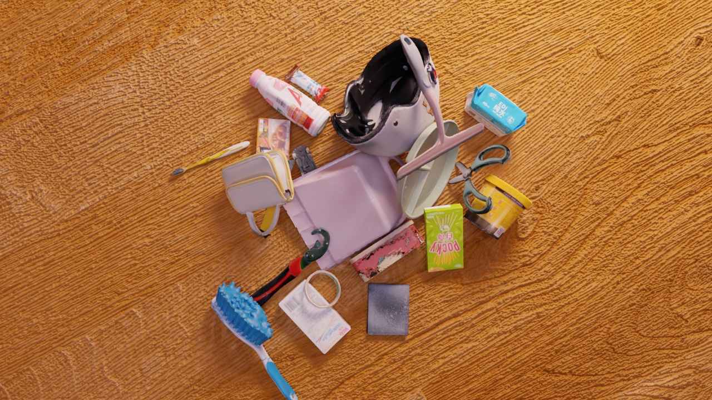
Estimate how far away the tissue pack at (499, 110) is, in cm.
116.9
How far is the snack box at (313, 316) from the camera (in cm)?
117.5
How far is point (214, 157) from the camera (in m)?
1.166
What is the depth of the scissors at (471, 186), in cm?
113.2
